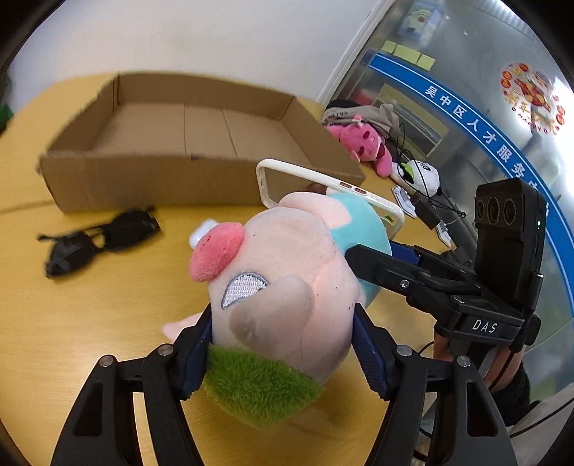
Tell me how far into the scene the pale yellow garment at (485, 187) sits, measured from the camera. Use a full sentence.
I can't answer that: there isn't a pale yellow garment in the photo.
